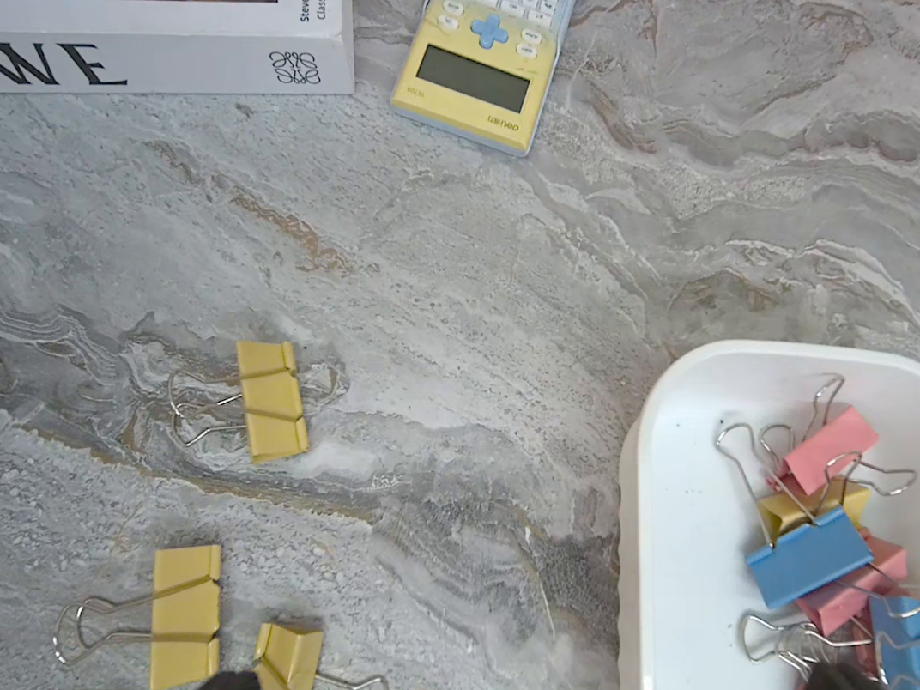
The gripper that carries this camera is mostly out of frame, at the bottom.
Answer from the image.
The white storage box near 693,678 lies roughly 205 millimeters from the fingertips.
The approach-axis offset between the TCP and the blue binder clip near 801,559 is 135 millimeters.
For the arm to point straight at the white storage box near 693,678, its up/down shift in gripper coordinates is 155 millimeters down.
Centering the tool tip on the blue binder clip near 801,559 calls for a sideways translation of 123 millimeters right.
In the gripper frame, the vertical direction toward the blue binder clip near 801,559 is down.
